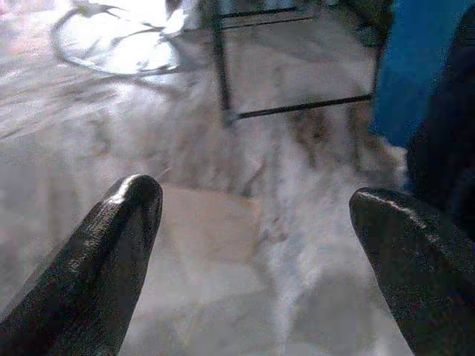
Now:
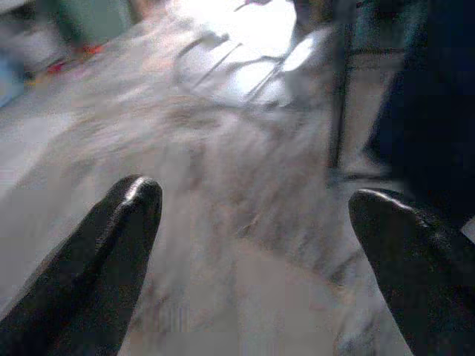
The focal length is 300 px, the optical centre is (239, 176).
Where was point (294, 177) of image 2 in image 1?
[196, 126]
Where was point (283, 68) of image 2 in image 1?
[165, 34]
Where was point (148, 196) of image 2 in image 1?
on the gripper
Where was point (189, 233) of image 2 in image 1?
hidden
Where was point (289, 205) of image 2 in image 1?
[196, 148]
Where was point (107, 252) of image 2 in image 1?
on the gripper
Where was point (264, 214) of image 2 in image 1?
[177, 160]
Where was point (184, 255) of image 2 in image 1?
hidden
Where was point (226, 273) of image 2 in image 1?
hidden
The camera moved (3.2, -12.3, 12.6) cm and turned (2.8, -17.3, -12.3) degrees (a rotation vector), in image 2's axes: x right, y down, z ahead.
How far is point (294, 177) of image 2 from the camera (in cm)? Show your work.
Match in image 1: (196, 126)
Lens distortion: small
Without the rotation = (196, 126) rotated by (-2.8, 17.3, 12.3) degrees = (297, 142)
Shift in y = 142 - 177 = -35 px
Pixels from centre = 142 - 176 = -34 px
Depth = (focal length * move down - pixels from centre * move ahead) / shift = (300 * (-12.3) - (-34) * 12.6) / (-35) = (-3690 - (-428.4)) / (-35) = -3261.6 / (-35) = 93.2 cm
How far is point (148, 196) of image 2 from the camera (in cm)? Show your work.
Match in image 1: it moves with the camera, so can't triangulate
Depth ~ 8.8 cm
